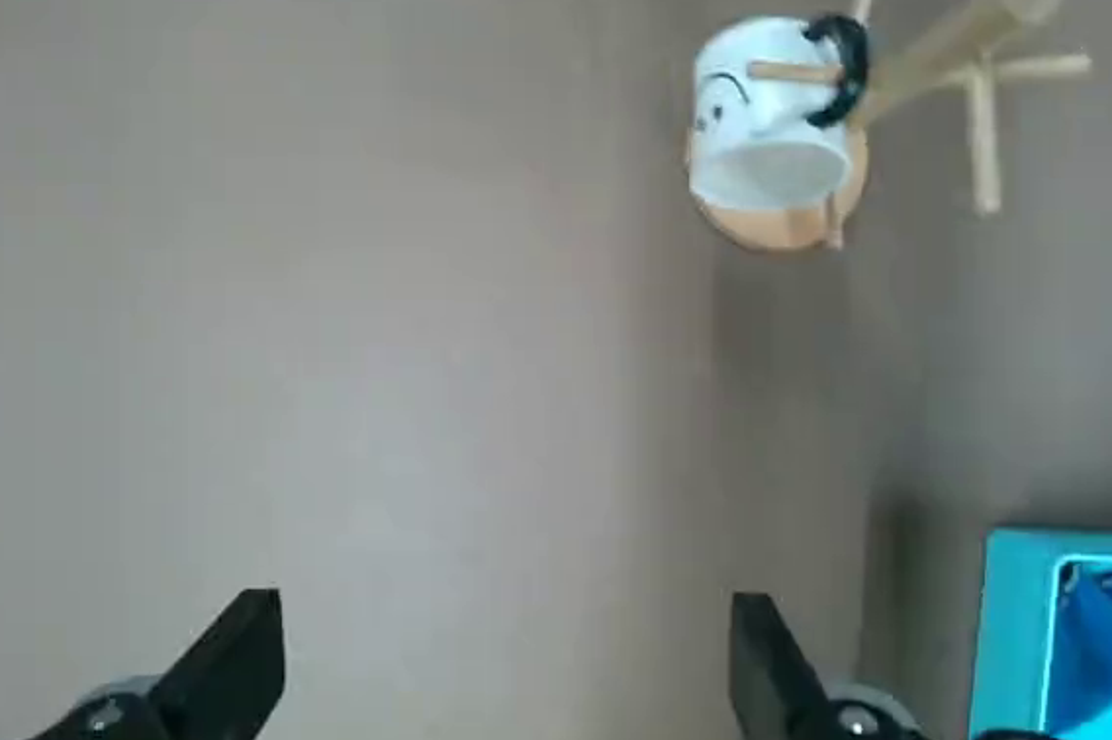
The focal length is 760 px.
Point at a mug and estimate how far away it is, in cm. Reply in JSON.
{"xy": [768, 139], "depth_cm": 43.7}
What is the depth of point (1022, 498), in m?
0.664
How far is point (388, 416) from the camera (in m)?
0.648
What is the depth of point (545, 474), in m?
0.654
